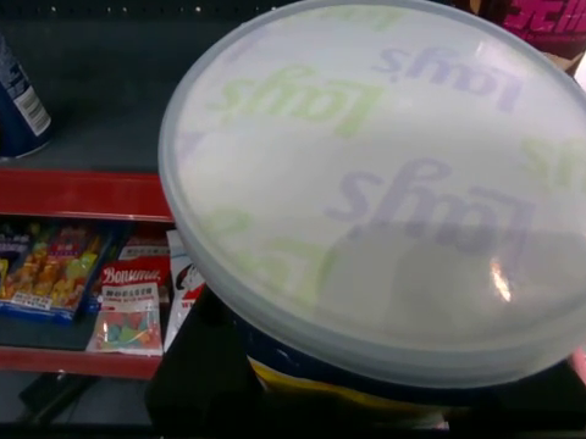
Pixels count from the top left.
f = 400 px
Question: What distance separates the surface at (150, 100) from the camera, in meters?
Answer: The surface at (150, 100) sits about 0.396 meters away.

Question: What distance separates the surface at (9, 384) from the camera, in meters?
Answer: The surface at (9, 384) sits about 1.016 meters away.

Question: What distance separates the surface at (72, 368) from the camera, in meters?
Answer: The surface at (72, 368) sits about 0.692 meters away.

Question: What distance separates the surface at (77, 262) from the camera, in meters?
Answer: The surface at (77, 262) sits about 0.752 meters away.

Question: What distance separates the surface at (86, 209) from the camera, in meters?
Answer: The surface at (86, 209) sits about 0.335 meters away.

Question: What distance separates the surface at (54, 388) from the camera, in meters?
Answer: The surface at (54, 388) sits about 1.004 meters away.

